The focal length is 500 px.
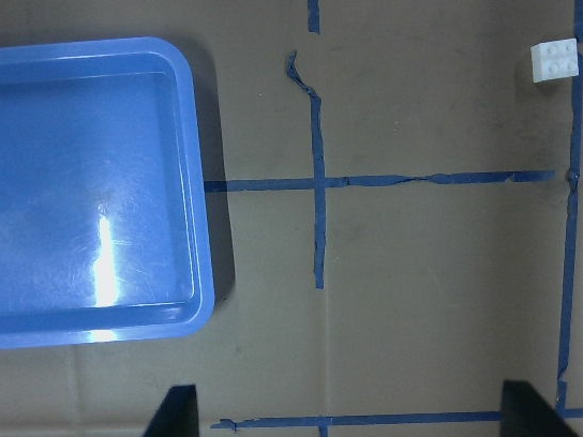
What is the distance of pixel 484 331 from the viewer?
48.3 centimetres

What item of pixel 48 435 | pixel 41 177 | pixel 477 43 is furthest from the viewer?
pixel 48 435

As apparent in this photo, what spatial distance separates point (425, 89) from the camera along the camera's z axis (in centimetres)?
44.8

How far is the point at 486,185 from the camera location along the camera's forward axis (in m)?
0.460

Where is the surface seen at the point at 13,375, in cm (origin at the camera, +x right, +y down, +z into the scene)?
(-27.7, 15.6, 50.6)

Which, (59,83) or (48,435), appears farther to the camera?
(48,435)

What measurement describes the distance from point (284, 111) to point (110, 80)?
0.522 ft

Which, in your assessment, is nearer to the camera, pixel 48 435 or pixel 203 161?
pixel 203 161

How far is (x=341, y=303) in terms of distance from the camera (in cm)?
48.3

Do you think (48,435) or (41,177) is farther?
(48,435)

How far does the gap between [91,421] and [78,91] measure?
32.5cm

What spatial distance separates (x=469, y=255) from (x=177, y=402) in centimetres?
39.3

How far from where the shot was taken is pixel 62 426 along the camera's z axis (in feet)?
1.684

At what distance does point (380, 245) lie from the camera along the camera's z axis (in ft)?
1.550

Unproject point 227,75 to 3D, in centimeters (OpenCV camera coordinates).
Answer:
(-5.8, -13.0, 45.3)

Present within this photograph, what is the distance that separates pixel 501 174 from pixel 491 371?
0.196 meters

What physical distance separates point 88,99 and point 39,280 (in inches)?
7.08

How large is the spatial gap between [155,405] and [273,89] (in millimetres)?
332

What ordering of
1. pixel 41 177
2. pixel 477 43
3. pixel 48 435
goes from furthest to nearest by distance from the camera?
pixel 48 435
pixel 41 177
pixel 477 43

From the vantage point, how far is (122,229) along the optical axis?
1.567 ft

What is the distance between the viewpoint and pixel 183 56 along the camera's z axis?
42.3 centimetres

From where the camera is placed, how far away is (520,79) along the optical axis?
44.4 cm

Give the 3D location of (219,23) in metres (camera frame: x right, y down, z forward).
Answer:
(-0.064, -0.175, 0.446)
